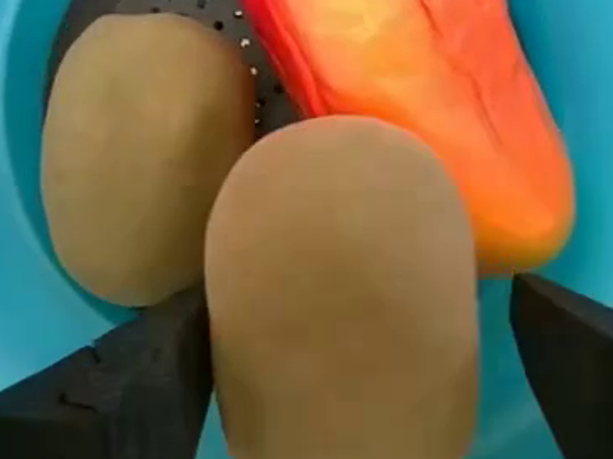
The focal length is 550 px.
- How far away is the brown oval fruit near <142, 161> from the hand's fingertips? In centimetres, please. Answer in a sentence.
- The gap between the jaw tips and the brown oval fruit near <142, 161> is about 5.4 cm.
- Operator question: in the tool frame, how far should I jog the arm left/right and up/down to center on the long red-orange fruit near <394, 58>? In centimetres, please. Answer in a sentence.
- To center the long red-orange fruit near <394, 58> on the tool axis, the gripper moves 0.5 cm right and 4.5 cm up.
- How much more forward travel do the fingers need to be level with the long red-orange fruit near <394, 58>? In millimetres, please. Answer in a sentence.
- Measured along the approach axis, the fingertips are short of the long red-orange fruit near <394, 58> by 10 mm.
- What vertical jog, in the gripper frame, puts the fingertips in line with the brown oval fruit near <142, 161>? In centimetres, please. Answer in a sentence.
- The gripper's vertical error to the brown oval fruit near <142, 161>, expressed in its own frame, is 2.3 cm up.
